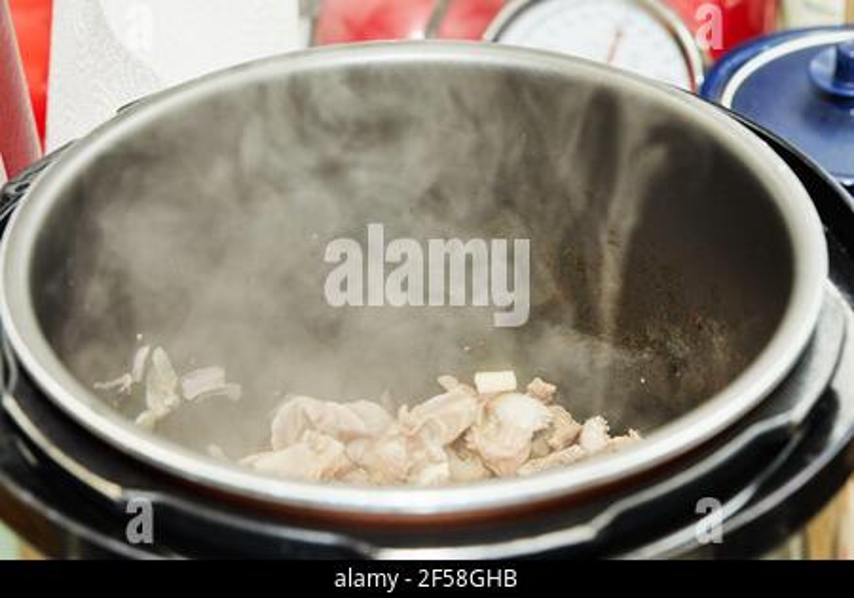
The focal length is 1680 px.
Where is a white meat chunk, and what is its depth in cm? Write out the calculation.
Pixel: (327, 420)
Edge pixels: (272, 426), (389, 416)
Apparent size = √((389 - 272)² + (426 - 416)²) = 117 px
Actual size ≈ 3.5 cm
Depth = focal length · actual size / apparent size = 1680 · 3.5 / 117 = 50.3 cm
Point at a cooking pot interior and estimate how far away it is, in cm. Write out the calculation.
Pixel: (414, 173)
Edge pixels: (38, 242), (784, 242)
Apparent size = 784 - 38 = 746 px
Actual size ≈ 21.5 cm
Depth = focal length · actual size / apparent size = 1680 · 21.5 / 746 = 48.4 cm
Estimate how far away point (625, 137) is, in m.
0.466
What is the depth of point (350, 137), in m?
0.489
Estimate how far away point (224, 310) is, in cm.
49.2
